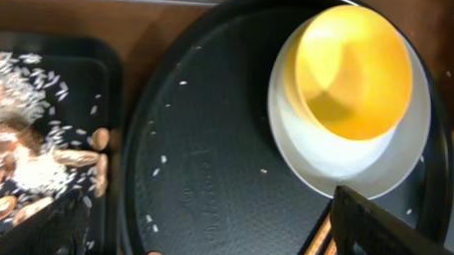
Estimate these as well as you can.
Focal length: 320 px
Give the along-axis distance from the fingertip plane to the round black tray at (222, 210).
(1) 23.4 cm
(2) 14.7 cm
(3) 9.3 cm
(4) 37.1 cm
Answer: (2)
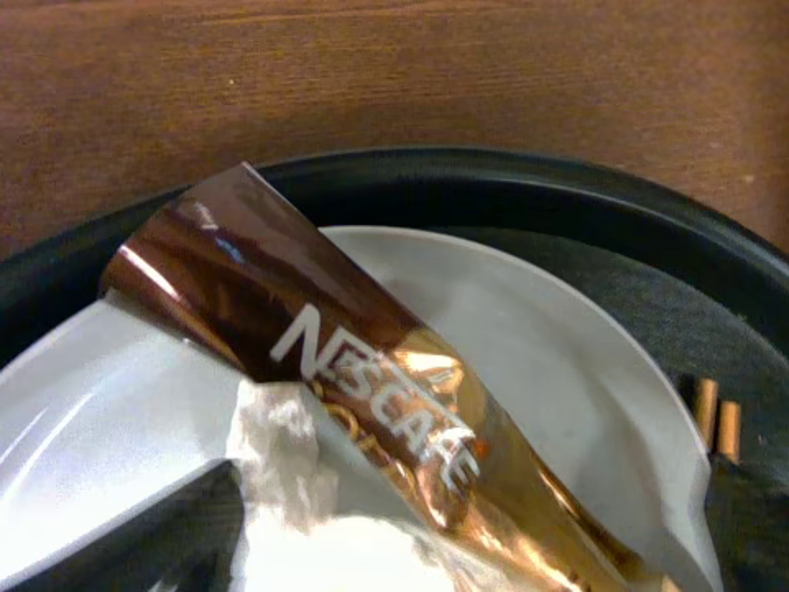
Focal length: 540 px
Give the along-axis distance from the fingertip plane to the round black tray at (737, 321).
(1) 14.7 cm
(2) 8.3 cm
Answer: (2)
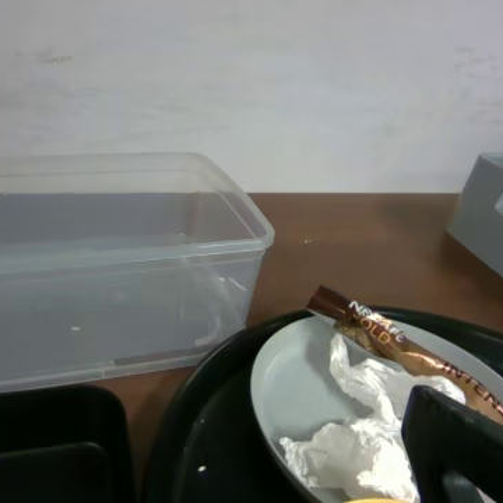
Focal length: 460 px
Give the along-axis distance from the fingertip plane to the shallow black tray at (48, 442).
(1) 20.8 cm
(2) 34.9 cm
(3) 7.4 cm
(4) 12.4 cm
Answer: (4)
